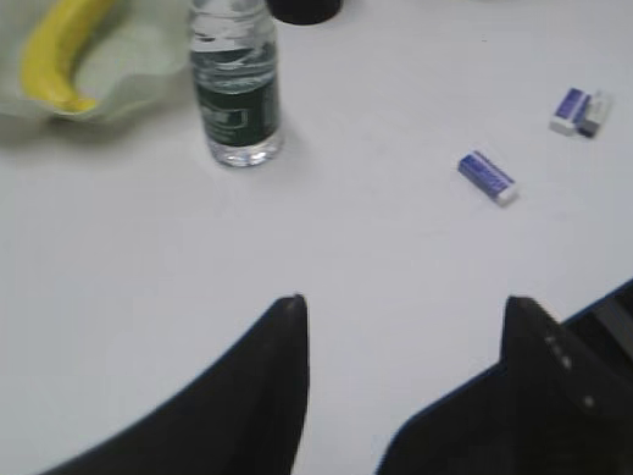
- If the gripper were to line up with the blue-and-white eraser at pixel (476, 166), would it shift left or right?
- right
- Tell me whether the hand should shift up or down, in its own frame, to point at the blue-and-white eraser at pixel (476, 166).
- down
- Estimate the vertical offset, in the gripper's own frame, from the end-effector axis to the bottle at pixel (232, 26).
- up 0.029 meters
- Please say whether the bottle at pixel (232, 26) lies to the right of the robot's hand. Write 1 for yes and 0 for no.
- 0
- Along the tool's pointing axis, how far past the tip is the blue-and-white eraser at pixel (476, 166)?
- approximately 0.342 meters
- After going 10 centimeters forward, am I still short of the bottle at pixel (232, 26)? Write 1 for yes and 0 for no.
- 1
